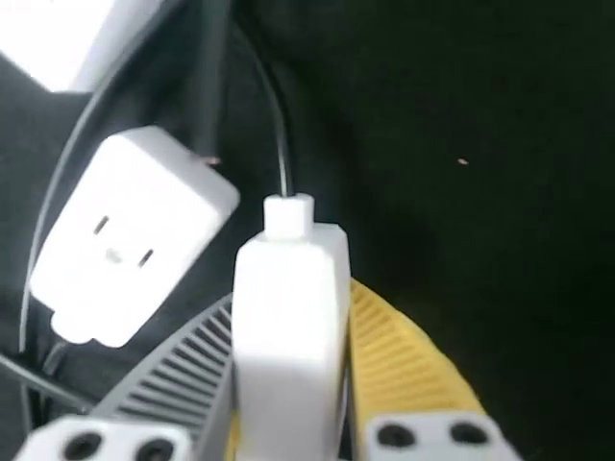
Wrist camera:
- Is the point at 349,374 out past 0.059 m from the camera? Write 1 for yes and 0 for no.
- 1
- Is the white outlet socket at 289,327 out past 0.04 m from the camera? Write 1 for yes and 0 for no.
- 1
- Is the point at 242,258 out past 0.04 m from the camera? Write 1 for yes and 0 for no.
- 1
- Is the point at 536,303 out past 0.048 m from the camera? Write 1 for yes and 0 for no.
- 1
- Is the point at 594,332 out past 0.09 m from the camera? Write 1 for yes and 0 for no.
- 1
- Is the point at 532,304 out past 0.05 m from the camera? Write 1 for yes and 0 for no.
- 1
